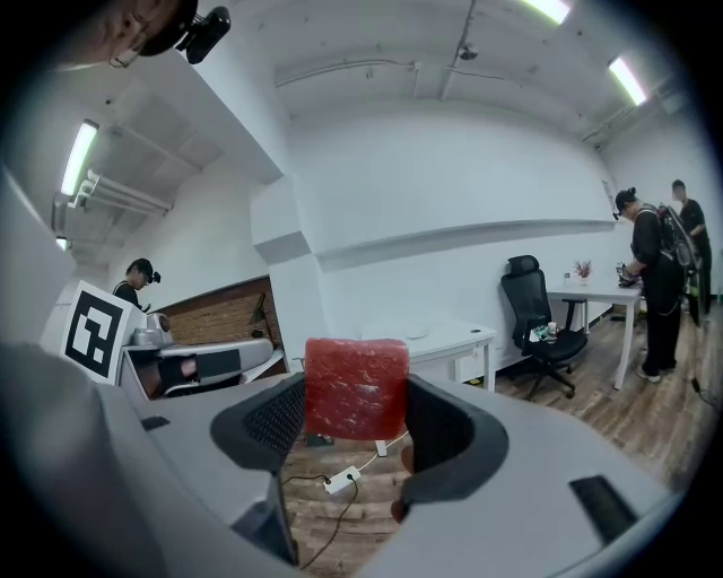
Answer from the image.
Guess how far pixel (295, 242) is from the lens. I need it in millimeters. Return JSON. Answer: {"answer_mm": 1168}
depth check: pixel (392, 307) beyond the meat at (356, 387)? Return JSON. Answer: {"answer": true}
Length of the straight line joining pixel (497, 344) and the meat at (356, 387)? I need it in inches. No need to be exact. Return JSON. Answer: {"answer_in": 73}
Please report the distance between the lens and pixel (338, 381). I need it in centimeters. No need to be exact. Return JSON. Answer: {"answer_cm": 9}
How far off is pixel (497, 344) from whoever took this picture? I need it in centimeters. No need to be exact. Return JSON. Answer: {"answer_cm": 133}
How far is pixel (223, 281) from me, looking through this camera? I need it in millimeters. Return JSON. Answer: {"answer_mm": 1379}
